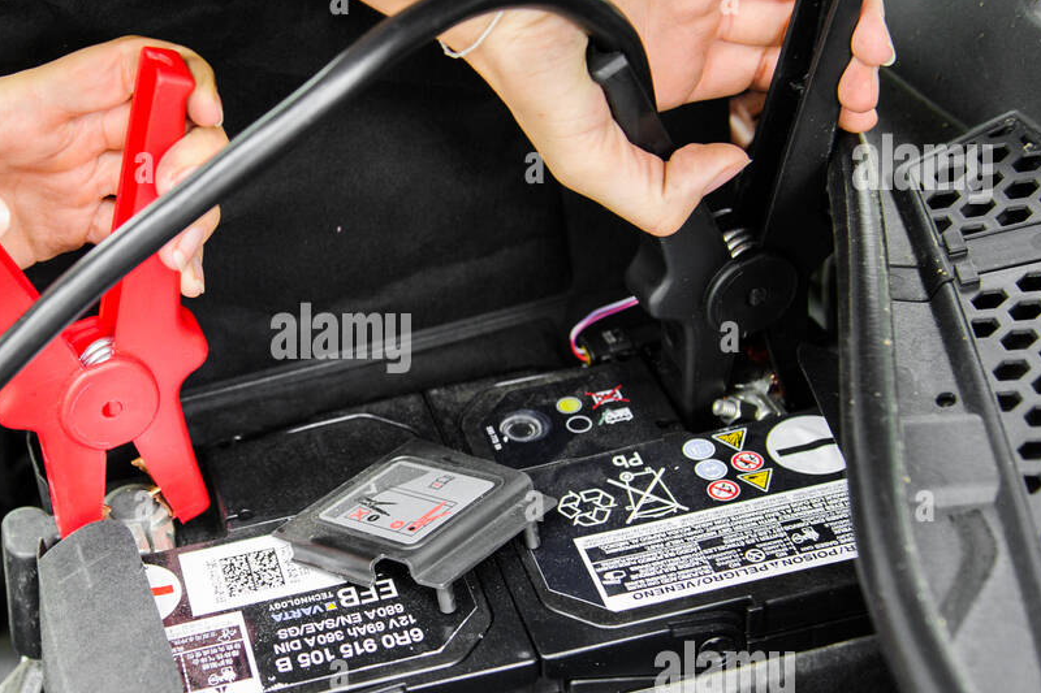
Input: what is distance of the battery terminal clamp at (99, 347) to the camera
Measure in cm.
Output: The battery terminal clamp at (99, 347) sits about 62.2 cm away.
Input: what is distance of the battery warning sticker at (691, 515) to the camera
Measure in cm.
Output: The battery warning sticker at (691, 515) sits about 62.9 cm away.
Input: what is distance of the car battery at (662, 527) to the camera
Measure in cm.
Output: The car battery at (662, 527) sits about 62.6 cm away.
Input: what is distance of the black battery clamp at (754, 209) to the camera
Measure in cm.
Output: The black battery clamp at (754, 209) sits about 66.4 cm away.
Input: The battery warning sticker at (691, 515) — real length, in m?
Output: Probably 0.110 m.
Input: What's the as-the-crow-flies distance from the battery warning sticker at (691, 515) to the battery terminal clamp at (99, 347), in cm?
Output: My estimate is 21.0 cm.
